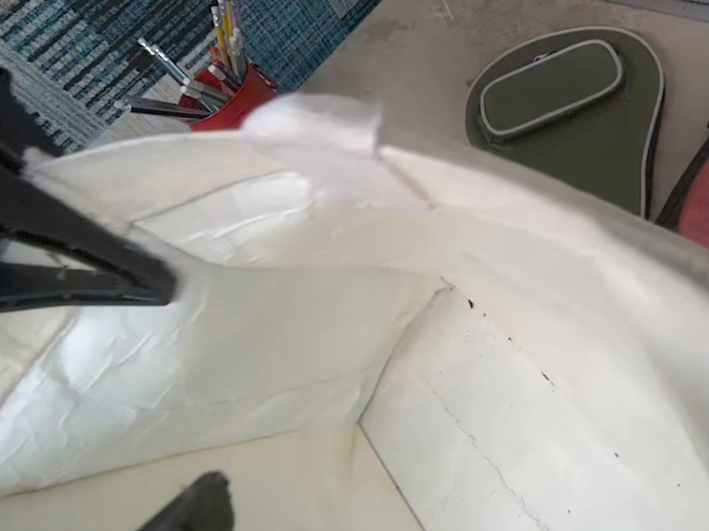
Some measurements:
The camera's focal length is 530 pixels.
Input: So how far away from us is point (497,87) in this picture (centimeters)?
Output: 53.0
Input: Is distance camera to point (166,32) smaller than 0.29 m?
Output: no
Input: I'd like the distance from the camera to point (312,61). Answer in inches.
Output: 32.6
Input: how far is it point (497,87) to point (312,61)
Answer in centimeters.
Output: 38.2
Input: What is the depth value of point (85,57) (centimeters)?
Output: 69.1
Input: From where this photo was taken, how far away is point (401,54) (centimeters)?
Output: 68.1
